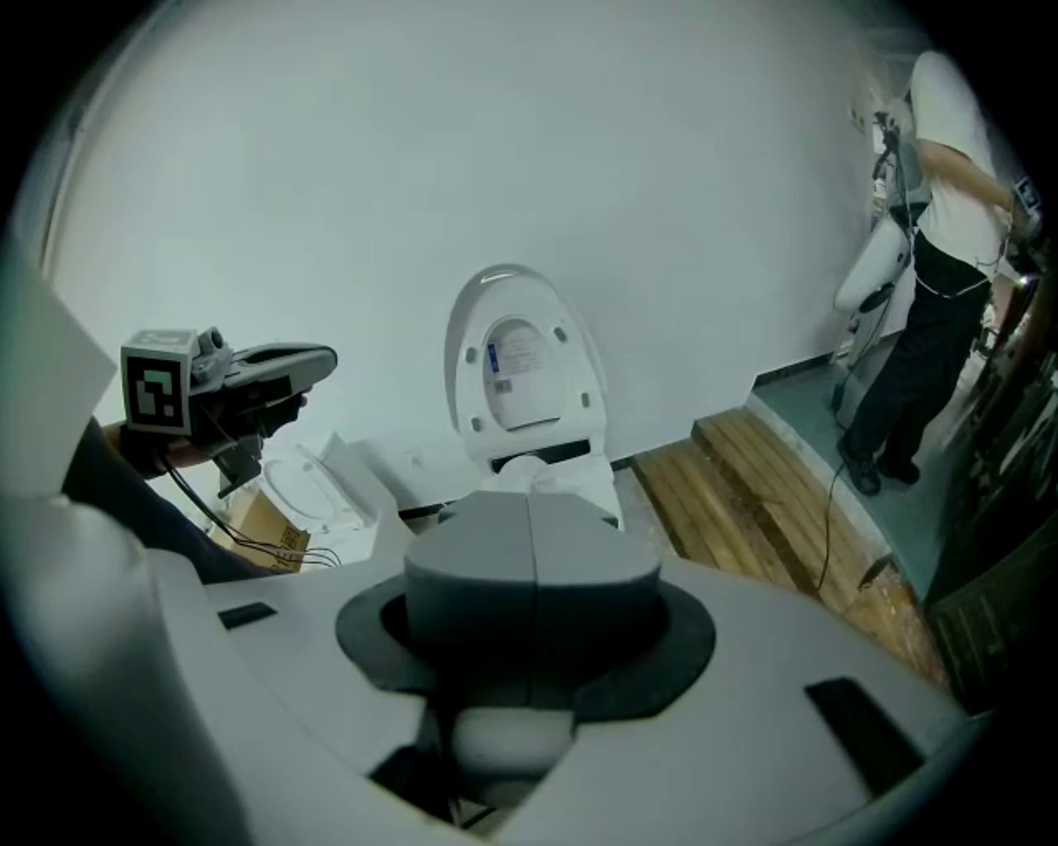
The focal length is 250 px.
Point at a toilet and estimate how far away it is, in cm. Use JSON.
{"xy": [523, 369], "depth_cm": 70.0}
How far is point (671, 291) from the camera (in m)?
0.705
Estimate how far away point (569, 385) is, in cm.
65.7
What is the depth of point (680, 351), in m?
0.854
